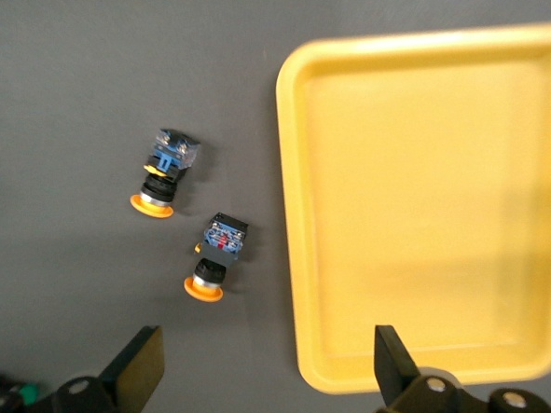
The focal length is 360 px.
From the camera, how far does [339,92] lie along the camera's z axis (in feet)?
1.07

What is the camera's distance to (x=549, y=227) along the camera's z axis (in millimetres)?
334

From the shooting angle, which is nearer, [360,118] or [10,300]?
[360,118]

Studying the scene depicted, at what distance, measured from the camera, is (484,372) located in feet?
1.17

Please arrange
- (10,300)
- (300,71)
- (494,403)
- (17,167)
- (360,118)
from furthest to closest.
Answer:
1. (10,300)
2. (17,167)
3. (360,118)
4. (300,71)
5. (494,403)

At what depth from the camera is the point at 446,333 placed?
37.8 cm

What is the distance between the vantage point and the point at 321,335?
0.38 meters

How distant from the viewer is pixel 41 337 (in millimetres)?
396

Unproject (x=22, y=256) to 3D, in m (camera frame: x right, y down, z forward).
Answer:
(-0.261, 0.052, 0.375)

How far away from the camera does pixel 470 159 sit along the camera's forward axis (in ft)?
1.10

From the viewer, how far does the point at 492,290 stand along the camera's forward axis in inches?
14.38

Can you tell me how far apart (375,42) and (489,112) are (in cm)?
13.1

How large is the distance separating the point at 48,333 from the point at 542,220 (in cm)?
52.4

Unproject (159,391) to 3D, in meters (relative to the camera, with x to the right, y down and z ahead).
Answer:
(-0.131, 0.210, 0.408)

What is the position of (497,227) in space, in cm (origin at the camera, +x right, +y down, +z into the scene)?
(22.0, 2.1, 35.0)

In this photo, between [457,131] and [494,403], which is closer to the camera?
[494,403]

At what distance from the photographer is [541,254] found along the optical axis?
0.35 metres

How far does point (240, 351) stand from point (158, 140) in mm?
238

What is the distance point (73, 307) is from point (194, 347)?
0.445ft

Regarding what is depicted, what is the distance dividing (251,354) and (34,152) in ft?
0.98

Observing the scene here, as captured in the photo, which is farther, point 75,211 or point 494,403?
point 75,211

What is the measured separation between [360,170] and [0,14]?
34.8 centimetres

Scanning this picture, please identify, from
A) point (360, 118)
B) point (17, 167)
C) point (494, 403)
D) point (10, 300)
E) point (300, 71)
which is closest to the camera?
point (494, 403)
